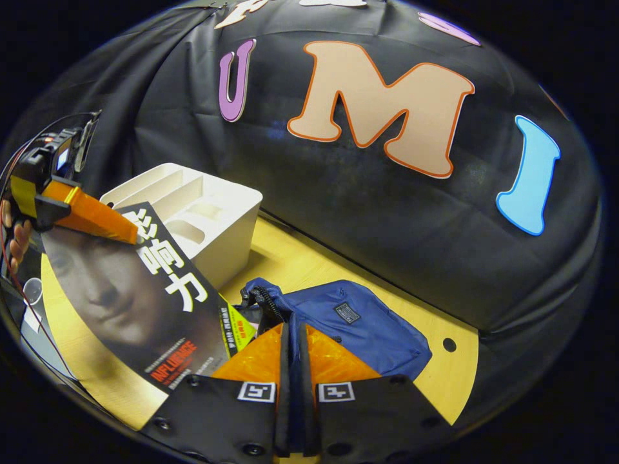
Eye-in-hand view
<question>So which is further, the bookshelf @ (205,219) or the spot at pixel (437,259)?
[A] the spot at pixel (437,259)
[B] the bookshelf @ (205,219)</question>
<answer>A</answer>
<question>So which is further, the spot at pixel (146,176) or the spot at pixel (384,124)?
[A] the spot at pixel (384,124)
[B] the spot at pixel (146,176)</question>
<answer>B</answer>
<question>So which is further, the spot at pixel (311,362) or the spot at pixel (169,116)?
[A] the spot at pixel (169,116)
[B] the spot at pixel (311,362)</question>
<answer>A</answer>
<question>So which is further, the spot at pixel (311,361) or the spot at pixel (218,210)?
[A] the spot at pixel (218,210)
[B] the spot at pixel (311,361)</question>
<answer>A</answer>
